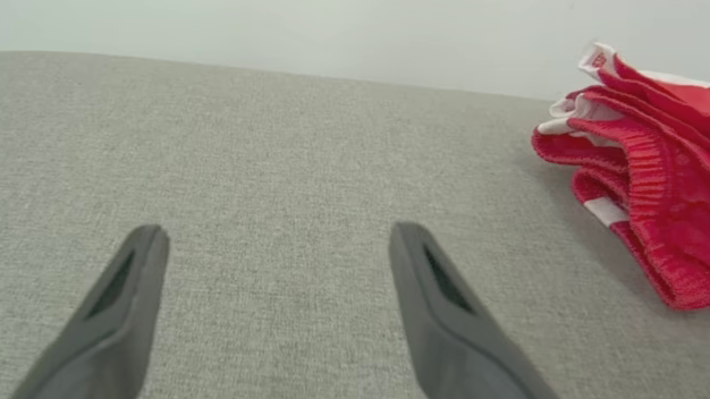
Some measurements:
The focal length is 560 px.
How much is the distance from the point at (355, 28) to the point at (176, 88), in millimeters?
281 mm
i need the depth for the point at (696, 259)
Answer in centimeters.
25.1 cm
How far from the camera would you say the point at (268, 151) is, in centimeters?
31.2 cm
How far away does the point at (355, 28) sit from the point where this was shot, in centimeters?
60.2 cm
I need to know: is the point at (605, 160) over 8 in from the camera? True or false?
true
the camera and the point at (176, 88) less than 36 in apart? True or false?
true
